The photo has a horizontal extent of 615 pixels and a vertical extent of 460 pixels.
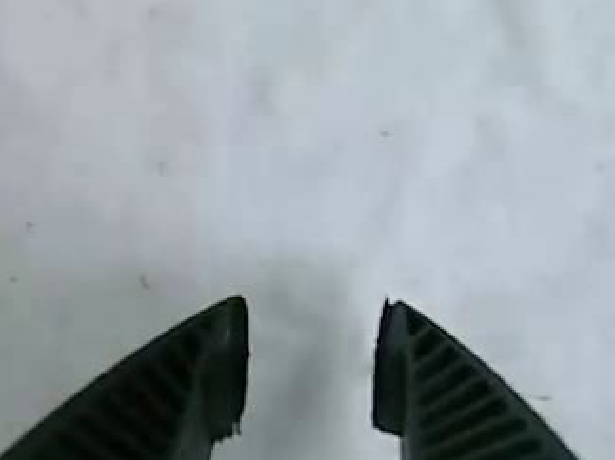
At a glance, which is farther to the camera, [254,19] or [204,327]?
[254,19]

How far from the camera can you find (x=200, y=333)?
127 millimetres

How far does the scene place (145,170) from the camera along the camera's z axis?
0.19 meters

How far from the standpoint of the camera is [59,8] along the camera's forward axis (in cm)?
18.9

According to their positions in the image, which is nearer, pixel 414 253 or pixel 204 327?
pixel 204 327

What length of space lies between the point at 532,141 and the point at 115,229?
97mm

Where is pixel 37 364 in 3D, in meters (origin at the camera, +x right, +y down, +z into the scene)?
(-0.057, 0.028, 0.181)

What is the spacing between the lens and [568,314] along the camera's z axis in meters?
0.20

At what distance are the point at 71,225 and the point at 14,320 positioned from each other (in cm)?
2.3

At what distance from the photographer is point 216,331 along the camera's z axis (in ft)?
0.42

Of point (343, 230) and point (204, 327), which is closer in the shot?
point (204, 327)

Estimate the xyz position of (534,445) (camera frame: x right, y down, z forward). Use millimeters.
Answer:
(27, 26, 102)

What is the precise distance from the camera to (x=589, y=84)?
0.20 meters

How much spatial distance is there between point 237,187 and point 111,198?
27mm

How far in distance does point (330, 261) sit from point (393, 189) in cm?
2.2

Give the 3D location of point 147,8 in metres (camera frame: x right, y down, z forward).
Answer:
(-0.035, -0.049, 0.190)

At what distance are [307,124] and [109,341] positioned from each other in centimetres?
6.4

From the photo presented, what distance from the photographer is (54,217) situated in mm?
184

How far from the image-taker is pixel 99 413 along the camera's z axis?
10.7 centimetres

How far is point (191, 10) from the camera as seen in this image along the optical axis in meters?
0.19
